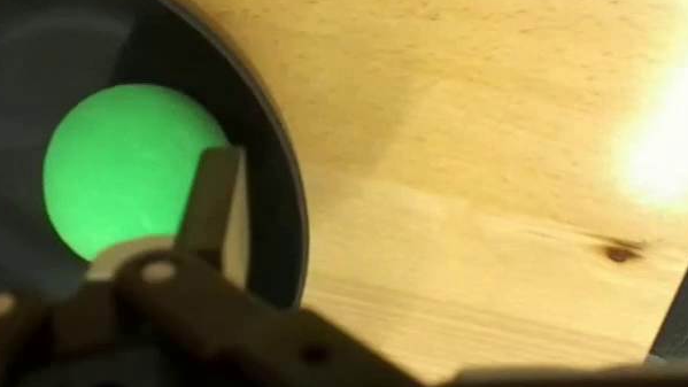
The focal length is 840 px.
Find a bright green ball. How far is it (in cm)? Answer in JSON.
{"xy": [131, 168], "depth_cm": 25.7}
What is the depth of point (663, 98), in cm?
29.3
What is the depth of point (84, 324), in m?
0.10
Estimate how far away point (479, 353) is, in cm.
33.6
